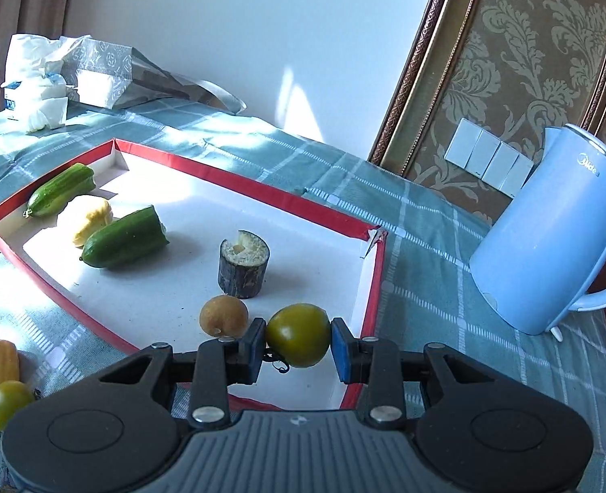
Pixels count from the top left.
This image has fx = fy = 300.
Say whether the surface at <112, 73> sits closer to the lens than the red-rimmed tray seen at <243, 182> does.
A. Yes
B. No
B
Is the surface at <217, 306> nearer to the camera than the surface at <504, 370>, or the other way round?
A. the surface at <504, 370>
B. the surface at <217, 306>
B
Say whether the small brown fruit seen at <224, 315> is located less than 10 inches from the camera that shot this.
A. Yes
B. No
A
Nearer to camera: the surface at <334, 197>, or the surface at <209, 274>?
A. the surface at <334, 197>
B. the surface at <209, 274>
B
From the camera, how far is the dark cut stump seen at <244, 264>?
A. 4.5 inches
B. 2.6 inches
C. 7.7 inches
C
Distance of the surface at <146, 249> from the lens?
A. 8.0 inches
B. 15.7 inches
A
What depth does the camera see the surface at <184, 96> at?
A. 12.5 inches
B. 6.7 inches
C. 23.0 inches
C
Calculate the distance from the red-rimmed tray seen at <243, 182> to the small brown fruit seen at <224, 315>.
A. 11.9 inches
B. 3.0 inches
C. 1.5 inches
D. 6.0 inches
D
